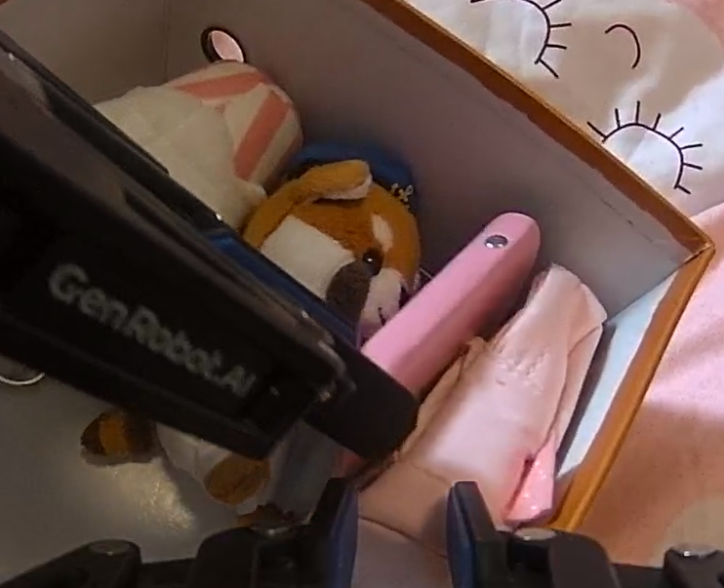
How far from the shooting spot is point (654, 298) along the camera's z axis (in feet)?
0.668

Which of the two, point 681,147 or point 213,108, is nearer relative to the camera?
point 213,108

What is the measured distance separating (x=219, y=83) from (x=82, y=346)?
7.29 inches

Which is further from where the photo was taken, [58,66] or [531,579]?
[58,66]

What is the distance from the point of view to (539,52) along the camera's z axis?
32.0 cm

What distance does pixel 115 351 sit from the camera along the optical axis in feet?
0.258

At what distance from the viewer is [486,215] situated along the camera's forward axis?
0.791 ft

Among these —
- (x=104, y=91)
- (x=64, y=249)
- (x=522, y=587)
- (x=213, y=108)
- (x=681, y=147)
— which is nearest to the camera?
(x=64, y=249)

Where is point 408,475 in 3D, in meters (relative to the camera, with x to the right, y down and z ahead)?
(0.011, 0.043, 0.172)

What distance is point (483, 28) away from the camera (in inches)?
12.60

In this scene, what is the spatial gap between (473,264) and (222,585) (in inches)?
5.67

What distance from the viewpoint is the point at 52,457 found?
0.210m

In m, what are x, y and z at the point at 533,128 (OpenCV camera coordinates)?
(0.050, -0.049, 0.208)

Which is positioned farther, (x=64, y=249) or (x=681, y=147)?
(x=681, y=147)

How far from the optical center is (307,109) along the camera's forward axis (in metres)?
0.259

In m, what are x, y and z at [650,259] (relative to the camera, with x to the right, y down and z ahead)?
(0.086, -0.011, 0.209)

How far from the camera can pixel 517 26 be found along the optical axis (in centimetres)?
32.2

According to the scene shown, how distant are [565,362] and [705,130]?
0.187m

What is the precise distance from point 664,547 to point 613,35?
236mm

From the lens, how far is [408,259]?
0.792ft

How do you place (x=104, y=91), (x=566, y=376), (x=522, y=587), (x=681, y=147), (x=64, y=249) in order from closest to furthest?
(x=64, y=249)
(x=522, y=587)
(x=566, y=376)
(x=104, y=91)
(x=681, y=147)

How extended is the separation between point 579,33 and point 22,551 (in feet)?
1.028

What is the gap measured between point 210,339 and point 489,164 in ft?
0.516
